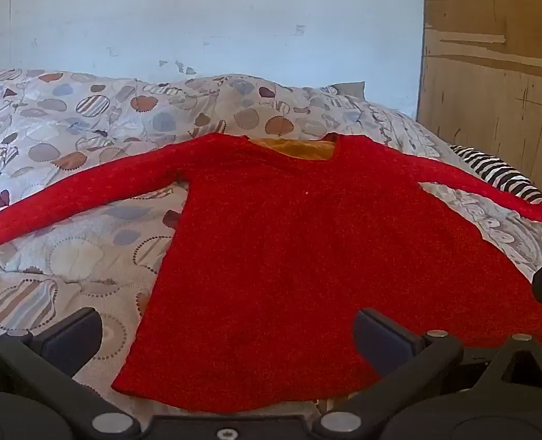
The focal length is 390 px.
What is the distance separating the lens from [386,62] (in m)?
1.717

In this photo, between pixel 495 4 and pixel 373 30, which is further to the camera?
pixel 373 30

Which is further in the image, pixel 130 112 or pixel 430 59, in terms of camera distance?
pixel 430 59

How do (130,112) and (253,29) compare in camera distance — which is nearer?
(130,112)

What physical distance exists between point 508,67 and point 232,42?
1.159 meters

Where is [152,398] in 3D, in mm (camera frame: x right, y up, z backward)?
(-84, -132, -258)

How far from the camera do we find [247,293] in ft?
1.153

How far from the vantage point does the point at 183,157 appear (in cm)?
60.5

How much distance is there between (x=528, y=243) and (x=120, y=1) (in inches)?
69.30

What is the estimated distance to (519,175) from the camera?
83.8cm

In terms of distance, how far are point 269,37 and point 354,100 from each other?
2.489 feet

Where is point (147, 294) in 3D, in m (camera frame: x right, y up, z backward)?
(-0.115, -0.071, -0.352)

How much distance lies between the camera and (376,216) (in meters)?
0.484

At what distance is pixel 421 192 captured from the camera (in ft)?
1.876

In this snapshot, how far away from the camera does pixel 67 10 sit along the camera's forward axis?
1439mm

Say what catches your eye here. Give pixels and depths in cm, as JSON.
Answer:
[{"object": "quilt", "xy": [14, 170], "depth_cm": 56.2}]

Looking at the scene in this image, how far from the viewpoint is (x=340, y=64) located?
1704 mm

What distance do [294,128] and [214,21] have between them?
1.047 m
